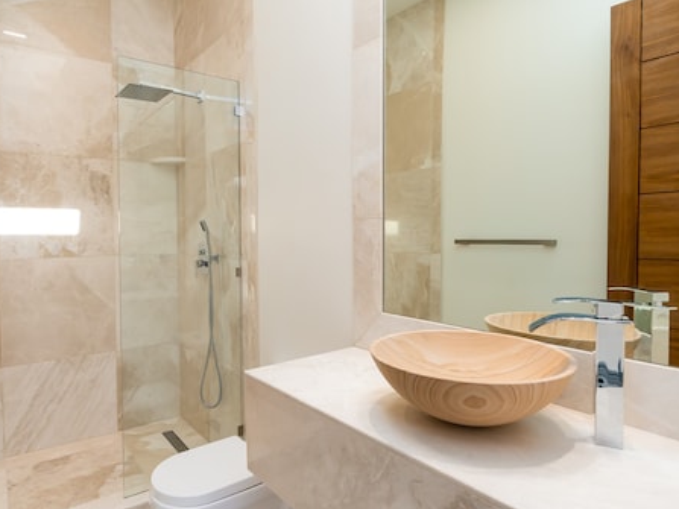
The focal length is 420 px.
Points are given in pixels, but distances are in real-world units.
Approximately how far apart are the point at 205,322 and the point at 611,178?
1758 millimetres

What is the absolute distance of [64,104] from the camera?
2.23 meters

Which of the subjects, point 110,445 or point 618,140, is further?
point 110,445

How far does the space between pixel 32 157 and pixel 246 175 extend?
4.37 feet

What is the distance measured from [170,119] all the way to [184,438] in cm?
155

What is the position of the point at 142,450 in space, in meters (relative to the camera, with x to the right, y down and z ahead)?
(-0.96, 0.95, 1.95)

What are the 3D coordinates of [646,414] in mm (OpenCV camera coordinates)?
(595, 313, 905)

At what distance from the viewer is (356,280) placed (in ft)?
4.99

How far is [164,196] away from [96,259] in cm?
80

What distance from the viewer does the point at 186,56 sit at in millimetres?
2480

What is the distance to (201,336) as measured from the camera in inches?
83.0

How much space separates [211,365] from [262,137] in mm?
1148

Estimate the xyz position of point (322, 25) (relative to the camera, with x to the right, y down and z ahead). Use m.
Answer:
(-0.07, -0.83, 1.51)

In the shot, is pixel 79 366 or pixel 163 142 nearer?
pixel 163 142

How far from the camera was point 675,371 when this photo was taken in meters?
0.88

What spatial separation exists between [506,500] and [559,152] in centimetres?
81

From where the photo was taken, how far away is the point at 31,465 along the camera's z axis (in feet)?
6.72

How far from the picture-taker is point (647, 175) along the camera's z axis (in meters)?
0.95

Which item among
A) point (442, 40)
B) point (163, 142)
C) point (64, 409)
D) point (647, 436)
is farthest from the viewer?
point (64, 409)

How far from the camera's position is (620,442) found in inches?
32.1

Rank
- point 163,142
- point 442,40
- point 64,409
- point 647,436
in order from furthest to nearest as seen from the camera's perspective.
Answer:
point 64,409
point 163,142
point 442,40
point 647,436

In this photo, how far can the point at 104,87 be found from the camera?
7.78 ft

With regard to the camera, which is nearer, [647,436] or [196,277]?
[647,436]
